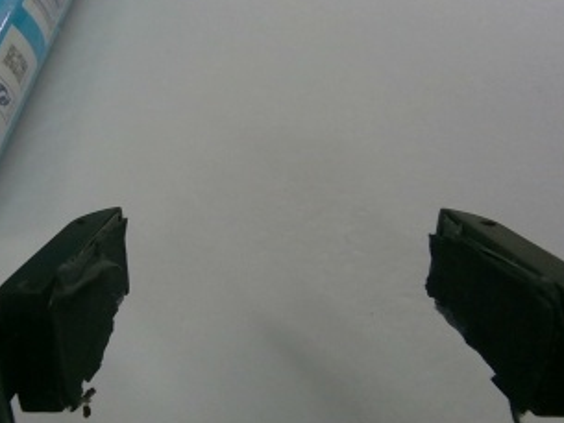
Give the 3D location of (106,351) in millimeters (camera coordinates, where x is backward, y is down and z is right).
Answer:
(-151, 55, -69)

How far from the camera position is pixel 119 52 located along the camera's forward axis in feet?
0.798

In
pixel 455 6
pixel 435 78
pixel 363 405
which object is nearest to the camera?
pixel 363 405

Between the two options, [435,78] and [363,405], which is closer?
[363,405]

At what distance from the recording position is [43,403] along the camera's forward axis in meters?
0.064

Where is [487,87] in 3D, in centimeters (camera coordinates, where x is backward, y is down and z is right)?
(-24.5, -7.2, 11.9)

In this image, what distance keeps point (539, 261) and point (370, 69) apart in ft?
0.648

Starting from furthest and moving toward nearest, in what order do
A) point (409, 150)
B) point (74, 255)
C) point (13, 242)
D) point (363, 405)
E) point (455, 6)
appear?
point (455, 6) → point (409, 150) → point (13, 242) → point (363, 405) → point (74, 255)

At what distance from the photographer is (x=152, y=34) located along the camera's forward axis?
0.835 feet

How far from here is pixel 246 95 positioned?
0.754ft

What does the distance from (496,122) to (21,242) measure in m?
0.250

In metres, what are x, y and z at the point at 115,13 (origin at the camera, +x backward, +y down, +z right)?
(-0.264, -0.136, -0.114)

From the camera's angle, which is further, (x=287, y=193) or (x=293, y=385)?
(x=287, y=193)

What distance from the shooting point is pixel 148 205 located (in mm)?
187

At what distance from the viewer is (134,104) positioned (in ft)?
0.725

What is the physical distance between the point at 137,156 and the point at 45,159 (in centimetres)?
4.8

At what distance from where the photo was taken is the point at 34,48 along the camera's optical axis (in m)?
0.198

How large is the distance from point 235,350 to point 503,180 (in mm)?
155

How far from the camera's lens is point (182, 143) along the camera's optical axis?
0.683ft

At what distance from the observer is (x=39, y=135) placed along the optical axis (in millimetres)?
204

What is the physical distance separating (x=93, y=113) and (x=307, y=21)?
6.01 inches

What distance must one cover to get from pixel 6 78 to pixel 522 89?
278 mm

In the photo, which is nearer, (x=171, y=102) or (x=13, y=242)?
(x=13, y=242)
